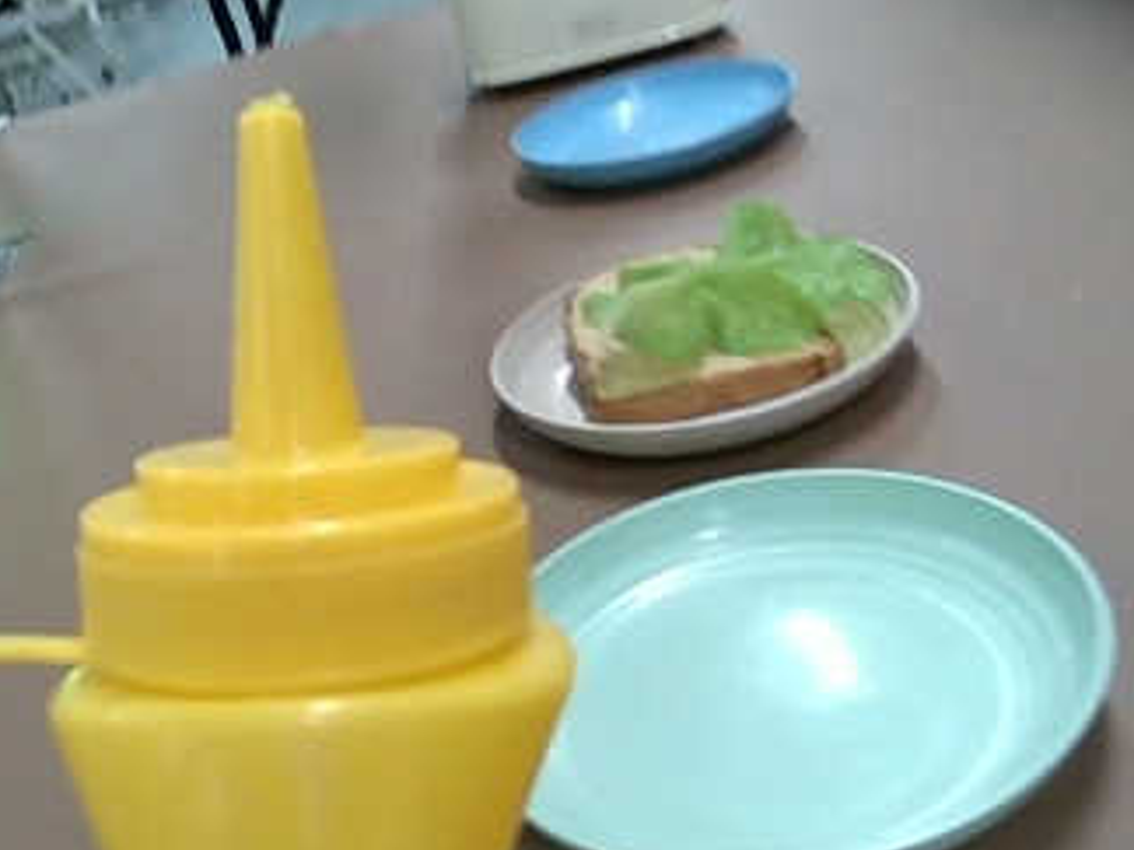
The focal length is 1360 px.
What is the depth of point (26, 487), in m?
0.732
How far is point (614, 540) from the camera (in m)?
0.500
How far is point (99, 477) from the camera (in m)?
0.721
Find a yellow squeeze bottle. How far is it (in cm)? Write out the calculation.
Position in the image: (306, 711)
Endpoints: (69, 680), (518, 815)
Apparent span = sqrt((518 - 69)**2 + (815 - 680)**2) = 469 px
Actual span ~ 3.6 cm
Distance = focal length * actual span / apparent span = 1360 * 3.6 / 469 = 10.4 cm
